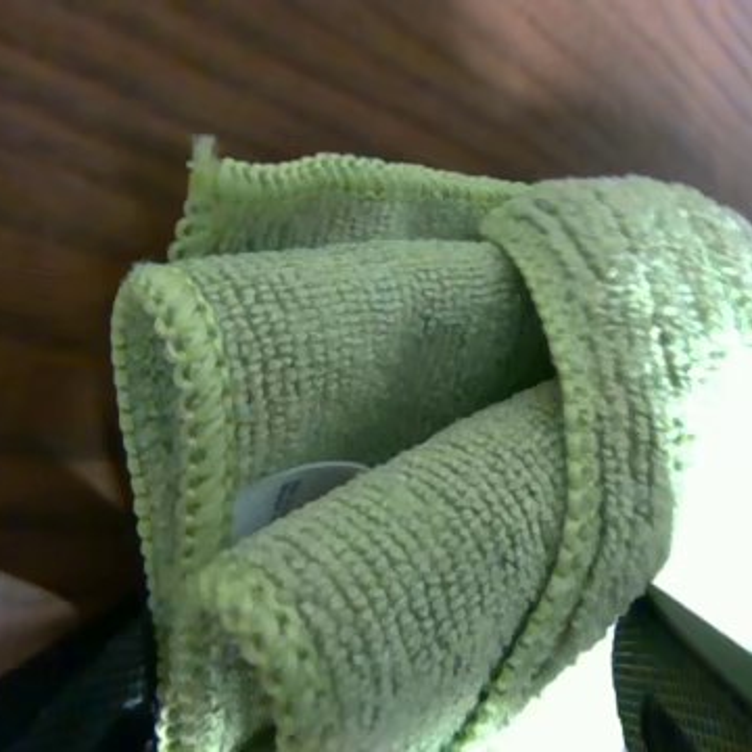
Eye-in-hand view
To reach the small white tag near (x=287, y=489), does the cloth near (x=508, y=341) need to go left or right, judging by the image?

Left.

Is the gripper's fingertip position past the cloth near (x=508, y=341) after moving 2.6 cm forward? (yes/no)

Yes.

